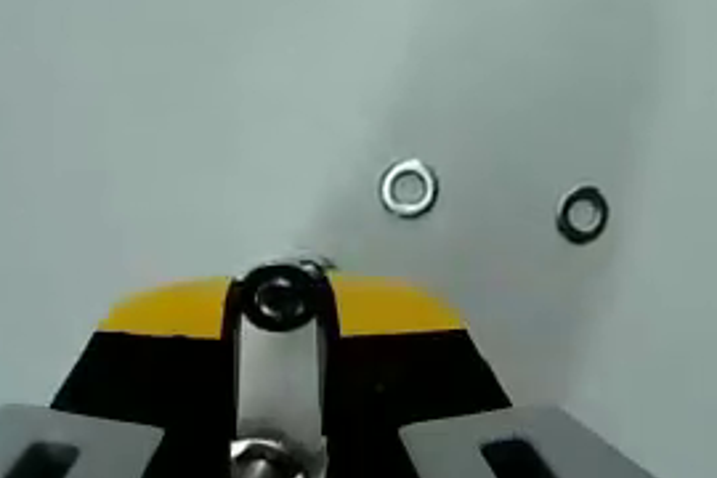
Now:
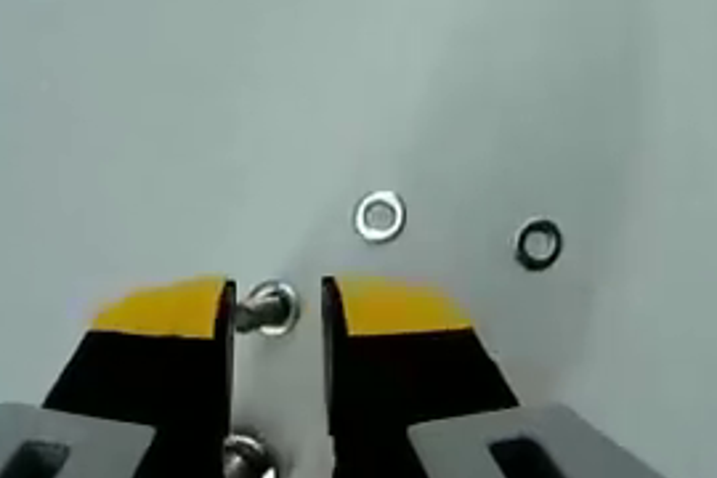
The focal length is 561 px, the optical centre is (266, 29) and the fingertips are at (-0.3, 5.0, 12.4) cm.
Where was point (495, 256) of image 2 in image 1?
[535, 228]
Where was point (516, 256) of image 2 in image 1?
[559, 227]
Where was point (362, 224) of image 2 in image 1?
[389, 197]
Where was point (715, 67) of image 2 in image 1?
out of view
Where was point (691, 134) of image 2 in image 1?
out of view
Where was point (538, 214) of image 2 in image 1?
[582, 181]
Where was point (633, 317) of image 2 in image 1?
[675, 291]
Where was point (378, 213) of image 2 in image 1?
[406, 185]
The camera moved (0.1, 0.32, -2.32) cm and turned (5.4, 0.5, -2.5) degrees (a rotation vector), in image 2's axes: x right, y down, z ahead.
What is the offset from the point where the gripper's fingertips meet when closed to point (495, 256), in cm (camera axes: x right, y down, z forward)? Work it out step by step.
In image 1: (535, 228)
Lens distortion: noticeable, but triangulation still works here
Without the rotation = (535, 228) rotated by (-5.4, -0.5, 2.5) degrees = (529, 301)
Shift in y = 301 - 256 = 45 px
Pixels from centre = 301 - 29 = 272 px
Depth = (focal length × move down - pixels from centre × move ahead) / shift = (561 × 0.32 - 272 × (-2.32)) / 45 = (179.52 - (-631.04)) / 45 = 810.56 / 45 = 18.0 cm
Right of the camera ≈ 8.3 cm
Down from the camera ≈ 8.2 cm
Offset = (right, down, depth) - fingertips = (8.3, 8.2, 18.0) - (-0.3, 5.0, 12.4) = (8.6, 3.2, 5.6) cm
Between the fingers? no
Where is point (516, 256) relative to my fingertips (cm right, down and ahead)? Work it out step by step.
In image 1: (559, 227)
Lens distortion: noticeable, but triangulation still works here
Without the rotation = (559, 227) rotated by (-5.4, -0.5, 2.5) degrees = (554, 301)
Shift in y = 301 - 256 = 45 px
Pixels from centre = 301 - 29 = 272 px
Depth = (focal length × move down - pixels from centre × move ahead) / shift = (561 × 0.32 - 272 × (-2.32)) / 45 = (179.52 - (-631.04)) / 45 = 810.56 / 45 = 18.0 cm
Right of the camera ≈ 9.2 cm
Down from the camera ≈ 8.4 cm
Offset = (right, down, depth) - fingertips = (9.2, 8.4, 18.0) - (-0.3, 5.0, 12.4) = (9.5, 3.4, 5.6) cm
Between the fingers? no
